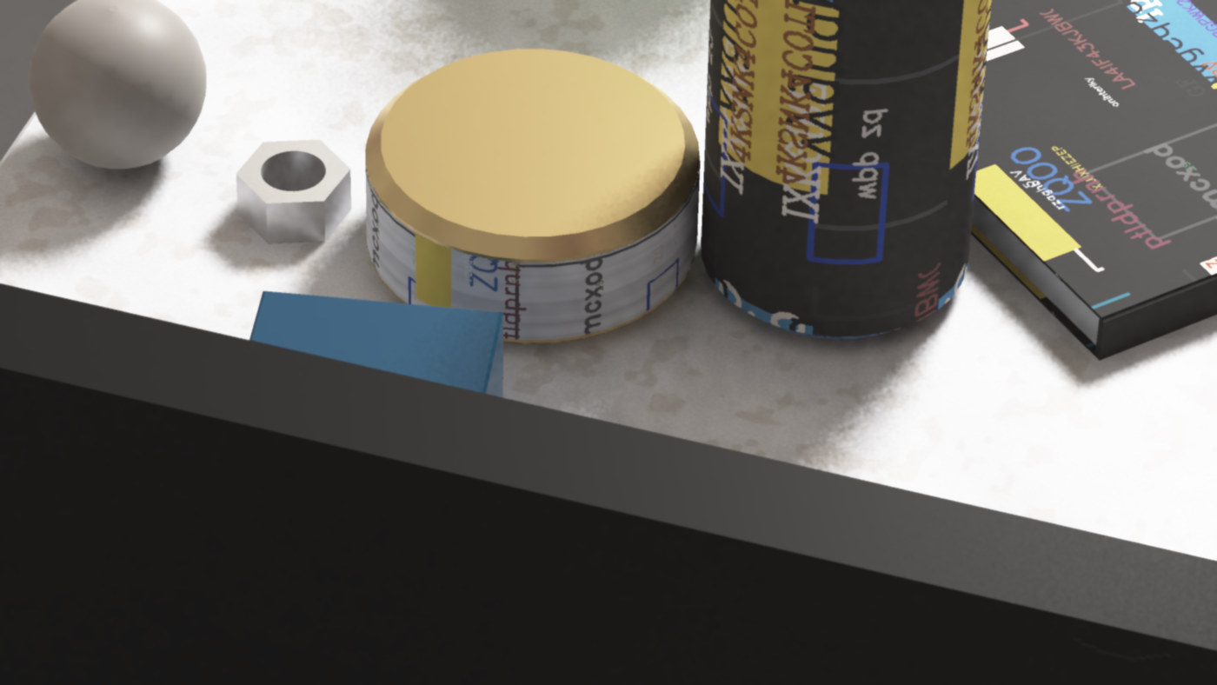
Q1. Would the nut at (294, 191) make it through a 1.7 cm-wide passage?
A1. No.

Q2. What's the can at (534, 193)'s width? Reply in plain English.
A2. Around 8 cm across.

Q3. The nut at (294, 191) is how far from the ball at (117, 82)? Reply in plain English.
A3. I get 5 cm.

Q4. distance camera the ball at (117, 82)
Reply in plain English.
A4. Looks like 118 cm.

